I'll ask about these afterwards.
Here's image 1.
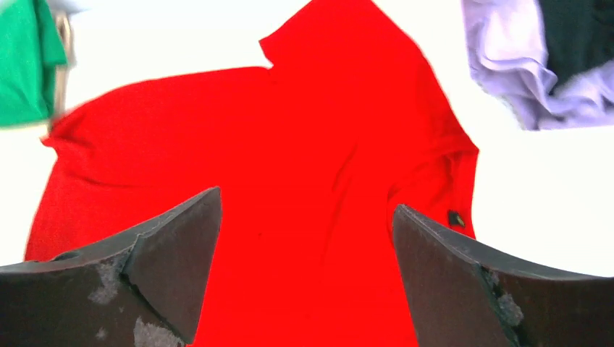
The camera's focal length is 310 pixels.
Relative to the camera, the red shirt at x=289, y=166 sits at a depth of 400 mm.
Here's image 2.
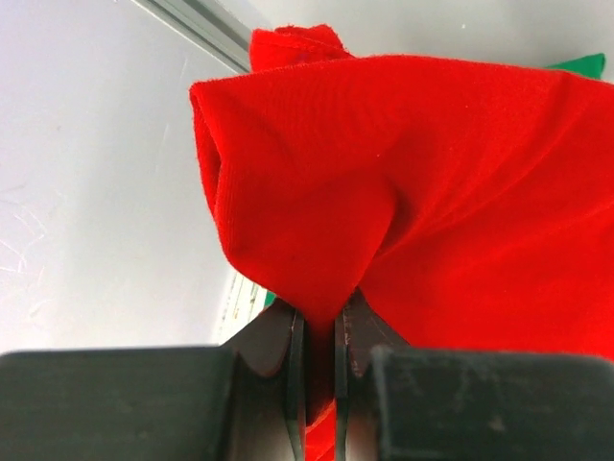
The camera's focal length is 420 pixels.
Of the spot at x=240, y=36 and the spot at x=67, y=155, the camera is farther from the spot at x=240, y=36.
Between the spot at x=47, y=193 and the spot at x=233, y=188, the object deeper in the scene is the spot at x=47, y=193.
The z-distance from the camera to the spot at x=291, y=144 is 103 mm.
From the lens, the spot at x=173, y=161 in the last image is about 383 mm away.
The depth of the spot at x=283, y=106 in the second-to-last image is 420 mm.
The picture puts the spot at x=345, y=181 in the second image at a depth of 113 mm.
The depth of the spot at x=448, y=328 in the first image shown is 89 mm.
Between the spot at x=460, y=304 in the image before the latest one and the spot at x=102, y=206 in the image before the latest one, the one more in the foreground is the spot at x=460, y=304 in the image before the latest one.
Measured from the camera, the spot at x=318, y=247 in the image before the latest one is 370 mm away.
